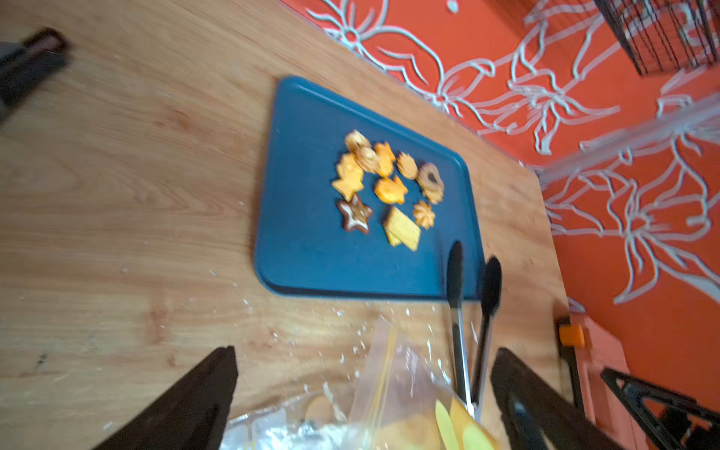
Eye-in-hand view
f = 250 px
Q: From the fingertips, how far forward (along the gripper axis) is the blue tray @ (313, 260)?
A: 0.170 m
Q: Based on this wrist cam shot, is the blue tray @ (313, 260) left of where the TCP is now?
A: yes
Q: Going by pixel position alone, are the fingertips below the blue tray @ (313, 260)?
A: yes
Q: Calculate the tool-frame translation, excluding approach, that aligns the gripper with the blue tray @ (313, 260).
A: left by 0.057 m, then down by 0.079 m
